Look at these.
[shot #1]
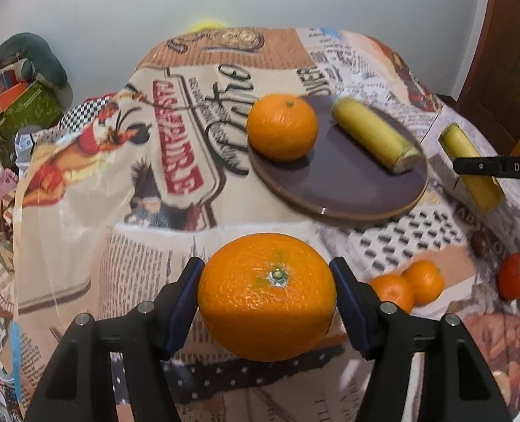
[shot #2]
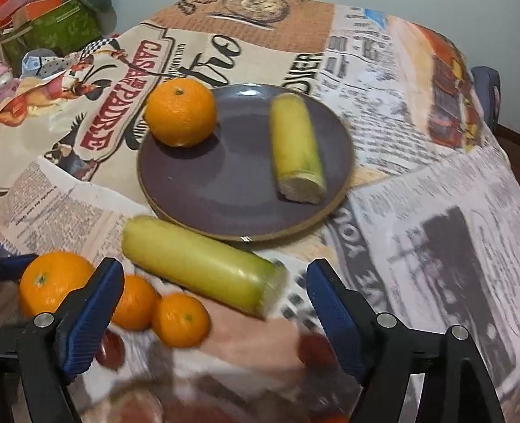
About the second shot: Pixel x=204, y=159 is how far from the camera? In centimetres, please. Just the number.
25.0
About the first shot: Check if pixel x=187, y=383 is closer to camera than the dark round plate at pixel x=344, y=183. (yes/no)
yes
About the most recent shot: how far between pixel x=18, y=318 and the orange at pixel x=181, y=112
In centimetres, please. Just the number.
21.8
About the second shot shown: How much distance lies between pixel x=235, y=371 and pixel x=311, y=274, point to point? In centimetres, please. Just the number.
8.7
